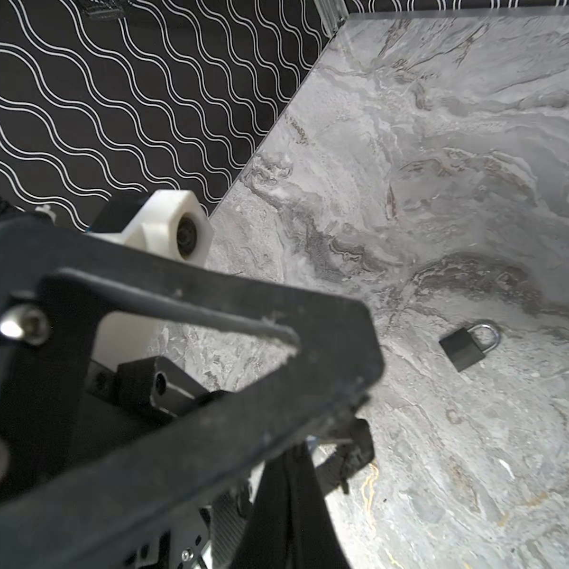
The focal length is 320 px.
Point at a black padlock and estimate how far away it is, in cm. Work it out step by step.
Position in the image: (461, 346)
Opposite edges: (448, 356), (497, 329)
Size in the image = √((497 − 448)² + (356 − 329)²) = 56 px
Actual size ≈ 5.4 cm
Depth = focal length × actual size / size in the image = 320 × 5.4 / 56 = 30.9 cm
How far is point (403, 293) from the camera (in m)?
0.364
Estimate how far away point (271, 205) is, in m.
0.520
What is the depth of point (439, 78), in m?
0.448
